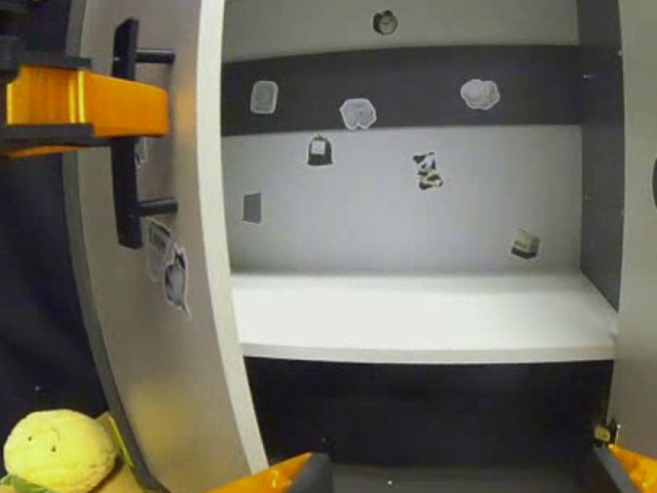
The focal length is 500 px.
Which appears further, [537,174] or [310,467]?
[537,174]

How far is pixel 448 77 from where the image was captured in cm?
58.1

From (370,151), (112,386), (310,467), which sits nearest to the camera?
(310,467)

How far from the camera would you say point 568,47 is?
1.724ft

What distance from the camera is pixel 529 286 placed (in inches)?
21.49

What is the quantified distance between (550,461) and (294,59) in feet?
2.147

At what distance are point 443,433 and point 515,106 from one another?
47.5cm

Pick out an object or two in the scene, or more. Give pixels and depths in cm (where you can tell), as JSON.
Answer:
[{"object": "yellow plush toy", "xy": [59, 454]}, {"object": "handle", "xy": [127, 200], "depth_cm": 27.8}, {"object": "shoe cabinet", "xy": [420, 313]}]

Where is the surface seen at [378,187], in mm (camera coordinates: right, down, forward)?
(65, -89, 646)

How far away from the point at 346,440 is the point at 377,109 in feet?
1.553

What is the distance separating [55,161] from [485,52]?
0.623 m

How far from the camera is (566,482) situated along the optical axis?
16.25 inches

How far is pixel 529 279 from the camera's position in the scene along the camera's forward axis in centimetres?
57.6

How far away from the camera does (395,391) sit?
659 mm

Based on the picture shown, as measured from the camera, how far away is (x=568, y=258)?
0.605 metres

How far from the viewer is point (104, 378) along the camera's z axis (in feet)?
1.497

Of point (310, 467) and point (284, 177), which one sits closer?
point (310, 467)

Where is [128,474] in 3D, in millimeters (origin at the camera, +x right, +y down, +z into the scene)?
(-305, 345, 560)
